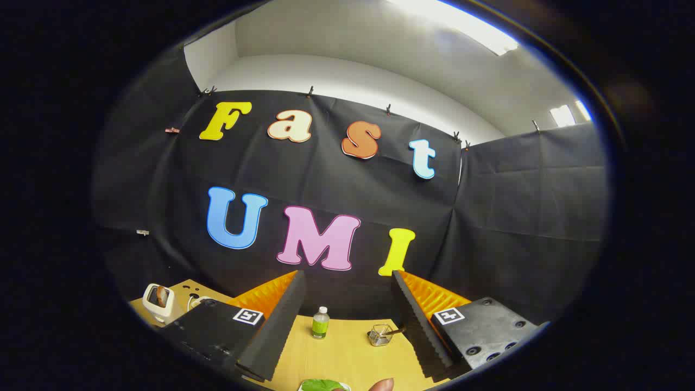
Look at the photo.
1. Tell me the distance between the camera and pixel 390,241.
860 mm
2. Tell me the distance between the camera and pixel 228,190.
709 mm
3. Tell me the distance between the camera and pixel 316,178.
808 mm
4. Tell me the distance between the camera and pixel 377,105.
1026 mm
